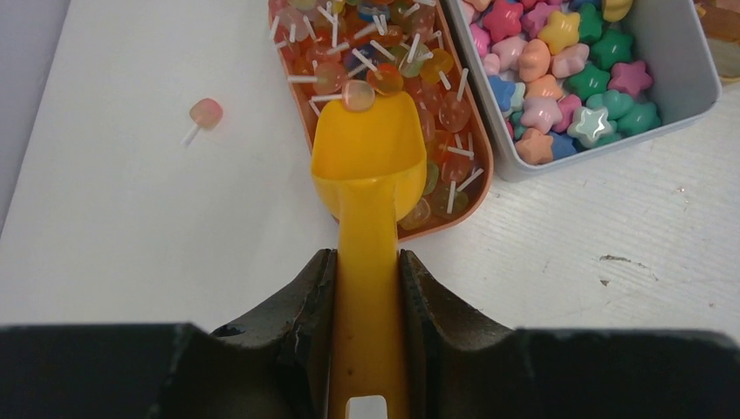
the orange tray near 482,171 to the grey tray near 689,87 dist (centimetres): 11.0
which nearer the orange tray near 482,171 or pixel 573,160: pixel 573,160
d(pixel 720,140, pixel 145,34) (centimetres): 41.7
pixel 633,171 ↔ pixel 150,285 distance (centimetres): 36.3
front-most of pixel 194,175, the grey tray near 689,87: grey tray near 689,87
